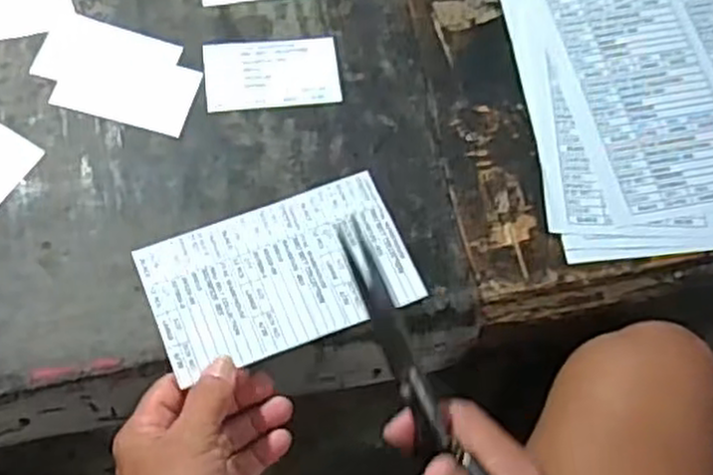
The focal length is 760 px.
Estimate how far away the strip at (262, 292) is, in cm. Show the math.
Edge pixels: (153, 321), (401, 236)
Real size ~ 15.6 cm
Size in the image = sqrt((401 - 153)**2 + (321 - 236)**2) = 262 px
Distance = focal length * real size / size in the image = 760 * 15.6 / 262 = 45.3 cm
